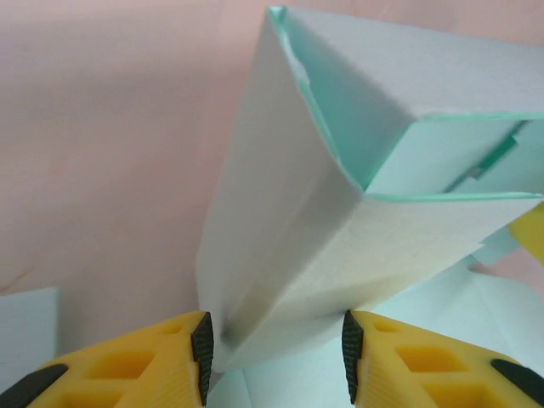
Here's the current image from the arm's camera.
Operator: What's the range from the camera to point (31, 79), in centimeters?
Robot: ~17.5cm
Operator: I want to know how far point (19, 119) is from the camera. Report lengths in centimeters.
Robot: ~16.5cm
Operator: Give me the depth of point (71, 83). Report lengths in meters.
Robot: ~0.182m
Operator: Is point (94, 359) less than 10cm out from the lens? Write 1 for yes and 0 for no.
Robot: 1
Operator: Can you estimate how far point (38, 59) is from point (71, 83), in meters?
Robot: ~0.023m
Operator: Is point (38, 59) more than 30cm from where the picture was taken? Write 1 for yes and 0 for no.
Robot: 0
